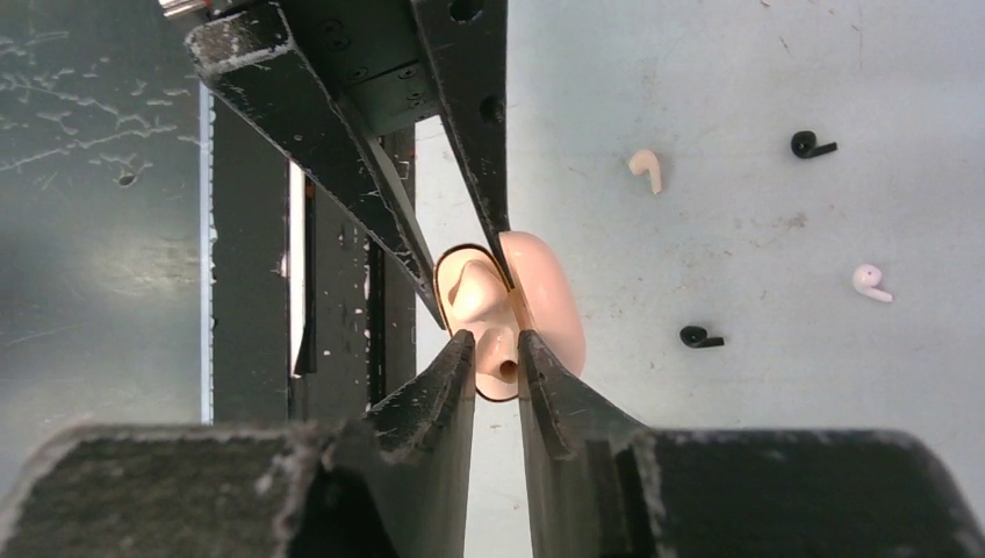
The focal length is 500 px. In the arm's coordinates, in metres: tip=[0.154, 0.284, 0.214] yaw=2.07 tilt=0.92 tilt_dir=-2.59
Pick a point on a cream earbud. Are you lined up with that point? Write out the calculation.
Cream earbud: at (642, 159)
Where the gripper would land if lowered straight down: (497, 337)
Offset right in the picture ≈ 0.085 m
Offset up in the picture ≈ 0.105 m
Picture right, in the arm's axes = (cos(yaw), sin(yaw)) = (cos(2.07), sin(2.07)) = (-0.479, 0.878)
Picture up, in the arm's axes = (-sin(yaw), cos(yaw)) = (-0.878, -0.479)
Move = offset right · picture right + offset up · picture up = 0.085 · (-0.479, 0.878) + 0.105 · (-0.878, -0.479) = (-0.133, 0.024) m
Goal = tip + move = (0.154, 0.284) + (-0.133, 0.024) = (0.021, 0.308) m
Length of the move = √((-0.133)² + 0.024²) = 0.135 m
Lined up (within 0.02 m)? 0.135 ≥ 0.02, so no
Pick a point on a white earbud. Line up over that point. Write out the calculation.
White earbud: at (869, 284)
Where the gripper would land if lowered straight down: (497, 337)
Offset right in the picture ≈ 0.233 m
Offset up in the picture ≈ 0.020 m
Picture right, in the arm's axes = (cos(yaw), sin(yaw)) = (cos(2.07), sin(2.07)) = (-0.479, 0.878)
Picture up, in the arm's axes = (-sin(yaw), cos(yaw)) = (-0.878, -0.479)
Move = offset right · picture right + offset up · picture up = 0.233 · (-0.479, 0.878) + 0.020 · (-0.878, -0.479) = (-0.129, 0.195) m
Goal = tip + move = (0.154, 0.284) + (-0.129, 0.195) = (0.025, 0.479) m
Length of the move = √((-0.129)² + 0.195²) = 0.234 m
Lined up before moving (within 0.02 m)? 0.234 ≥ 0.02, so no
